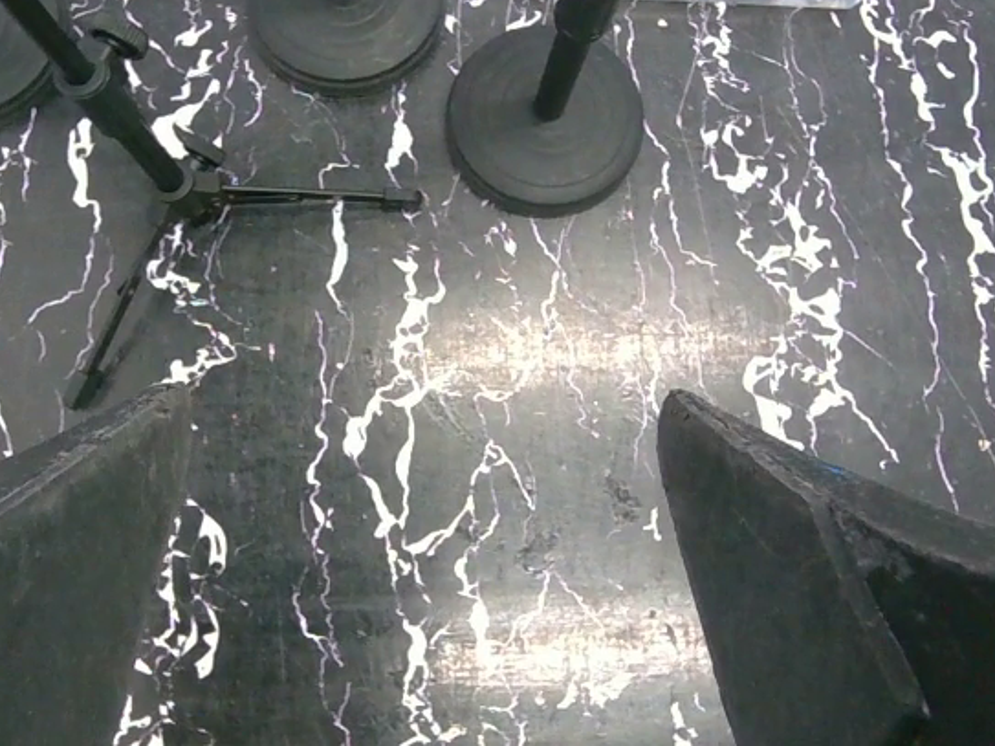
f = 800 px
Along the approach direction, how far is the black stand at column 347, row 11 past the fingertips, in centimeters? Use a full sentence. In the pointing direction, the distance still to close between the jaws and the black stand at column 347, row 11 is 32.5 centimeters.
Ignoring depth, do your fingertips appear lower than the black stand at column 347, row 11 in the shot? Yes.
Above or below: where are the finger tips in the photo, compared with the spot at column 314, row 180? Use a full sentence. In the photo, the finger tips are below the spot at column 314, row 180.
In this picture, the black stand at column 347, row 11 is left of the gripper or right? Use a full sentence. From the hand's current position, the black stand at column 347, row 11 is to the left.
